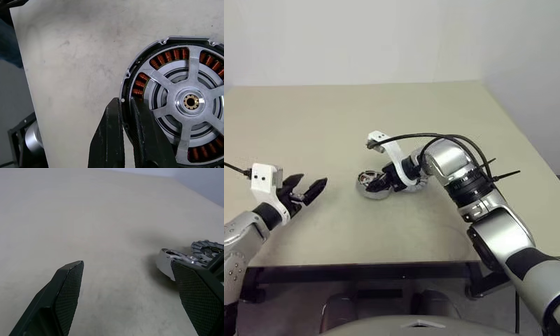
- What distance is the motor housing located at <184, 104> from the camera at?
- Approximately 9.1 centimeters
- What distance is pixel <160, 134> from the camera at?
- Approximately 7.0 centimeters
- What distance is pixel <98, 22> from the camera at?
- Approximately 17.7 centimeters
- What distance is pixel <168, 41> from the camera at?
- Approximately 10.2 centimeters
